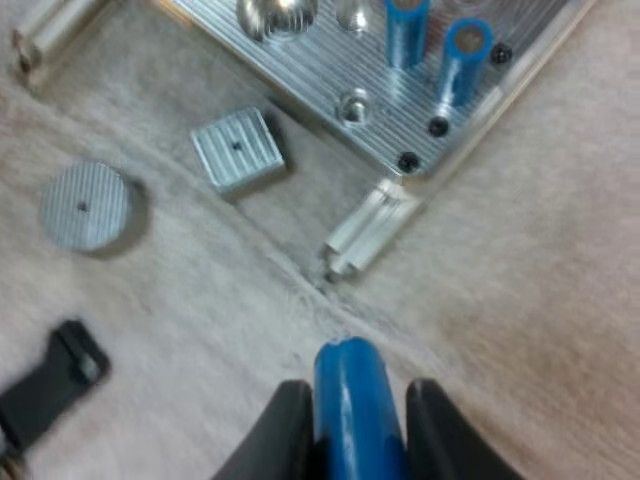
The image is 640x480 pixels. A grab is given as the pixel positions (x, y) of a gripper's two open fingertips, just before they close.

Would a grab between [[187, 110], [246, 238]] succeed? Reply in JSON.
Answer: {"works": true}

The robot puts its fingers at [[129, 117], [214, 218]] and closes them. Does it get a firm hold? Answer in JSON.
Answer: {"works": false, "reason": "slips"}

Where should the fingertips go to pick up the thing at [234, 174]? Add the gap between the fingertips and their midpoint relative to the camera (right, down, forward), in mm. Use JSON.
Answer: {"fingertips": [[173, 132], [271, 223]], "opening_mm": 79, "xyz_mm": [-60, -41, 344]}

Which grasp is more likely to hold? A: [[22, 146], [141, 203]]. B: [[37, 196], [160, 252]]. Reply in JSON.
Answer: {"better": "B", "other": "finger_hits_object"}

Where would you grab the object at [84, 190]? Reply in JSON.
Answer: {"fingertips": [[71, 271], [132, 159]]}

